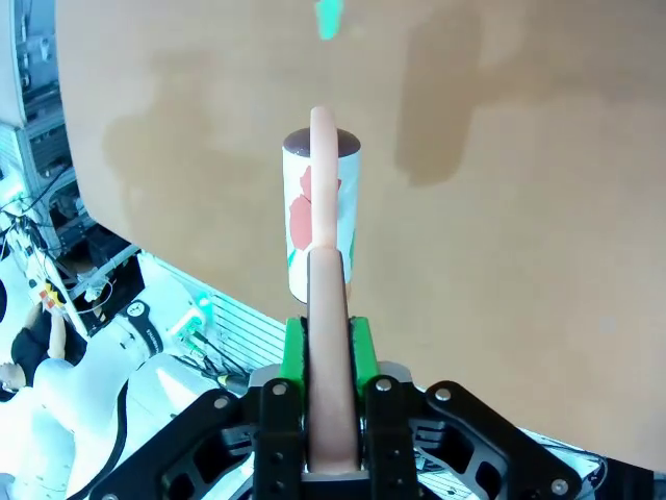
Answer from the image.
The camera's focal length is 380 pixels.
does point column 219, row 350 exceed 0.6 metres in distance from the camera yes
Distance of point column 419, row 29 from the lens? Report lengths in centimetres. Point column 419, row 29 sits about 24.1 centimetres away.
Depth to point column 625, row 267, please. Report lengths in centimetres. I'd estimate 24.6 centimetres.
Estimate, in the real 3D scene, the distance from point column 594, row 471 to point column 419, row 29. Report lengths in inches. I get 28.0 inches.
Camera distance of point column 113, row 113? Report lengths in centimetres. Estimated at 46.7 centimetres.
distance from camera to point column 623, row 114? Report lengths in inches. The depth is 7.7 inches.
